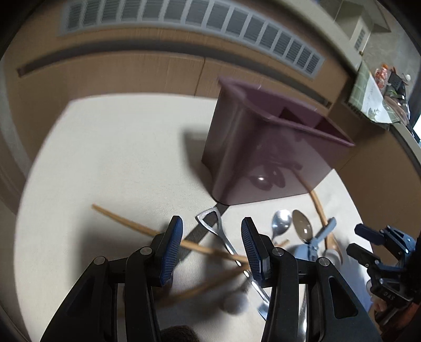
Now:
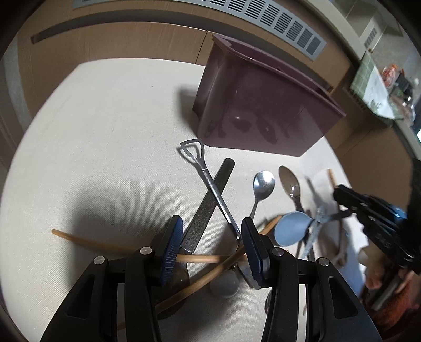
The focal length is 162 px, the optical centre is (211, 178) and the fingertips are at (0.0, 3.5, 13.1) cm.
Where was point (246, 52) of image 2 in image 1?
[260, 102]
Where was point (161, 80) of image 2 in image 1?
[163, 122]
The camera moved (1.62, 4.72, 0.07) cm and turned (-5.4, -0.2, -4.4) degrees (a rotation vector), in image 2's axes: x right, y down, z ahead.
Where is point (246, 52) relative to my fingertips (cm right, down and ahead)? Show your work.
Match in image 1: (260, 102)
Lens distortion: too large to triangulate
Estimated depth ~ 14.1 cm
Right of the camera ~ 4.1 cm
Down from the camera ~ -14.4 cm
From the fingertips = (right, down, depth) - fingertips = (4.1, -14.4, 14.1) - (0.0, 3.5, 13.1) = (4.1, -17.9, 1.0) cm
Would closing now pinch that exact spot? no
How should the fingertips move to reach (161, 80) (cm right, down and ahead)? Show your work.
Match in image 1: (163, 122)
Lens distortion: too large to triangulate
Estimated depth ~ 21.2 cm
Right of the camera ~ -7.7 cm
Down from the camera ~ -15.2 cm
From the fingertips = (right, down, depth) - fingertips = (-7.7, -15.2, 21.2) - (0.0, 3.5, 13.1) = (-7.7, -18.7, 8.1) cm
Would closing now pinch that exact spot? no
